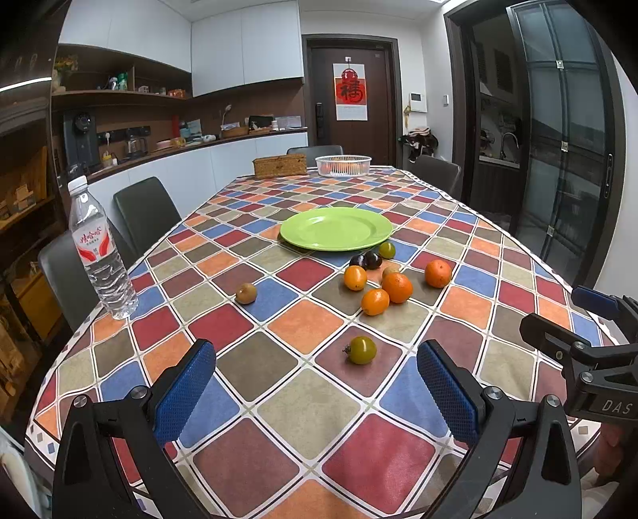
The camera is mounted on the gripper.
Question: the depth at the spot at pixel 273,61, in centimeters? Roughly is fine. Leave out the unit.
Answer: 148

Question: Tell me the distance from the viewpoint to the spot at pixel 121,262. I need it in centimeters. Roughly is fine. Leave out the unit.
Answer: 29

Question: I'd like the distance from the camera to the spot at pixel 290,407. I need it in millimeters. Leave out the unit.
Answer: 190

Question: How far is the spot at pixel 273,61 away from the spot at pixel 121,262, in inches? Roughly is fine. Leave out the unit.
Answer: 84

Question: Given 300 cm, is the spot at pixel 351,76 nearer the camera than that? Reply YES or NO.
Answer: YES

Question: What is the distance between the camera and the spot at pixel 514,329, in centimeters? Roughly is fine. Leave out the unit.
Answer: 23

